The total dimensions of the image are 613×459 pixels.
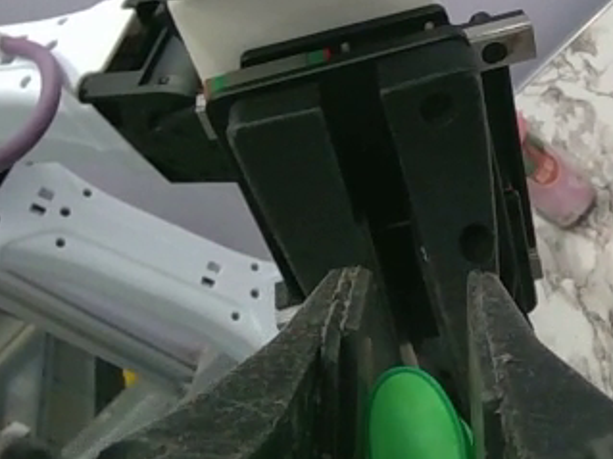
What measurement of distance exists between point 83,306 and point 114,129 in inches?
20.70

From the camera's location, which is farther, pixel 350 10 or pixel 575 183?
pixel 575 183

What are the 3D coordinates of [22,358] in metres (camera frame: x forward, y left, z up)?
(2.451, 0.756, -0.346)

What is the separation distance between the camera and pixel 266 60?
19.2 centimetres

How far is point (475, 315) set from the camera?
116 millimetres

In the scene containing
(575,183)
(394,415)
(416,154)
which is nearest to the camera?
(394,415)

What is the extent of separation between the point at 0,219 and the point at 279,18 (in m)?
0.349

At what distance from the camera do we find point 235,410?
8.7 centimetres

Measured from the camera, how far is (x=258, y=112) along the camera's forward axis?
0.181 meters

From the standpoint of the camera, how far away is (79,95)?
0.337m

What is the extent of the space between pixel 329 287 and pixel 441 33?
7.5 cm

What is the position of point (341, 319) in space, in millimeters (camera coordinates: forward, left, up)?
(116, -5, -12)

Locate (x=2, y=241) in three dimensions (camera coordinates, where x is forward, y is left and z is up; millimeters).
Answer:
(494, 164, -5)

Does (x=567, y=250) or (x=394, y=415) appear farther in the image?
(x=567, y=250)

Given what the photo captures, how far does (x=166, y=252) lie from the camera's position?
0.520 metres

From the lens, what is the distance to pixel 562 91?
70.9 centimetres

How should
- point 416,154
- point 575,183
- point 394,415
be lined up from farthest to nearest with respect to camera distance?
point 575,183, point 416,154, point 394,415

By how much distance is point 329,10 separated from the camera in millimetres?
187

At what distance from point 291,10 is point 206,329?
1.195 ft

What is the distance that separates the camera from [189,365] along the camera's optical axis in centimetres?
90.6

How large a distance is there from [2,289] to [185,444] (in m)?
0.764

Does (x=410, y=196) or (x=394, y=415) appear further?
(x=410, y=196)

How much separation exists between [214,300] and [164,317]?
0.036 meters
